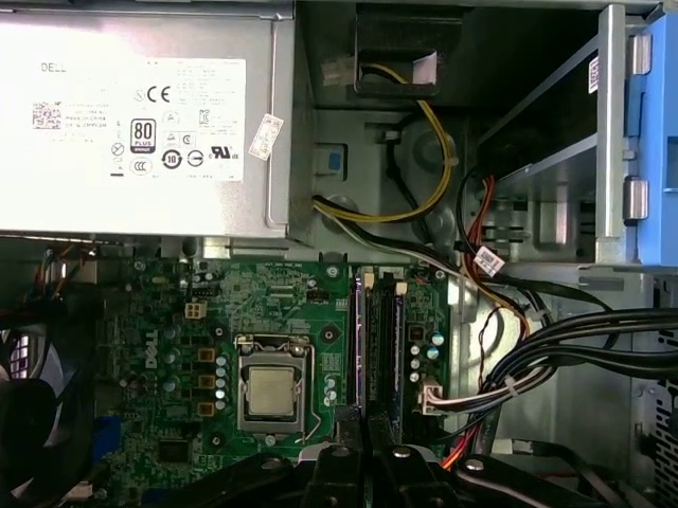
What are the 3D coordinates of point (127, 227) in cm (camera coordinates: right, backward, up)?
(-7.3, -14.5, 1.1)

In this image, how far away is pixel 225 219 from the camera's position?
0.473 ft

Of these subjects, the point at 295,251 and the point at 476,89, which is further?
the point at 295,251

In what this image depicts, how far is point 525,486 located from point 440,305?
0.195 metres

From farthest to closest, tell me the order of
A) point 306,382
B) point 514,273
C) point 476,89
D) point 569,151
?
point 306,382, point 476,89, point 514,273, point 569,151

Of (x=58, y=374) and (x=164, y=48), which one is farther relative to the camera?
(x=58, y=374)

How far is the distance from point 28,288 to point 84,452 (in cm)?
9.4

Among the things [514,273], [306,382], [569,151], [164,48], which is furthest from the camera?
[306,382]

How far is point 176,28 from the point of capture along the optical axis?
5.64 inches

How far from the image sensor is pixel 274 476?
3.82 inches

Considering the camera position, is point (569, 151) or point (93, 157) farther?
point (569, 151)

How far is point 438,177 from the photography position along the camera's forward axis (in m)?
0.294

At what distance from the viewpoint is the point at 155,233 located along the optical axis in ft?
0.476

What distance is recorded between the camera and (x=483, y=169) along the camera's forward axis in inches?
10.23

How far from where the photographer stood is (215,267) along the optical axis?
286 mm

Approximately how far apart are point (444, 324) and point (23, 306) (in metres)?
0.238

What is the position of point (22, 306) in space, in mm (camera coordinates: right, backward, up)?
(-149, -197, -23)

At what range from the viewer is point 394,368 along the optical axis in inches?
10.73

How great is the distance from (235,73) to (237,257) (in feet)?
0.527

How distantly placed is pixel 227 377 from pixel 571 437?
248mm

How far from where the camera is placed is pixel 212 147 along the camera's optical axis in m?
0.144

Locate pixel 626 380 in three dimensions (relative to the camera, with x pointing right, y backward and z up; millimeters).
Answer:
(210, -301, -88)

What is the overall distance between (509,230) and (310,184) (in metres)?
0.140
